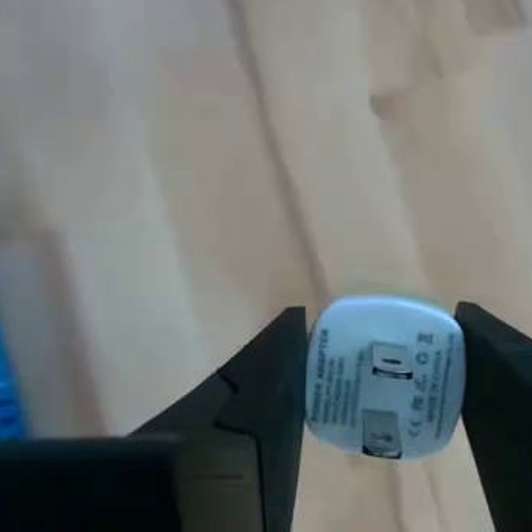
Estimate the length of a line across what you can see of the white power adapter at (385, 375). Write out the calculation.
Actual size ≈ 3.0 cm
Endpoints: (377, 458), (393, 297)
Apparent size = √((393 - 377)² + (458 - 297)²) = 162 px
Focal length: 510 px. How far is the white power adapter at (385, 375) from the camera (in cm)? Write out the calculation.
Depth = focal length · actual size / apparent size = 510 · 3.0 / 162 = 9.4 cm
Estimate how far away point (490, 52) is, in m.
0.184
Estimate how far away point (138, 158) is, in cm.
19.6
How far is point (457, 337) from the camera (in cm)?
9.4
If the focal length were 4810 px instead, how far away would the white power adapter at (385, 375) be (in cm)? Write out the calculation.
Depth = focal length · actual size / apparent size = 4810 · 3.0 / 162 = 89.1 cm
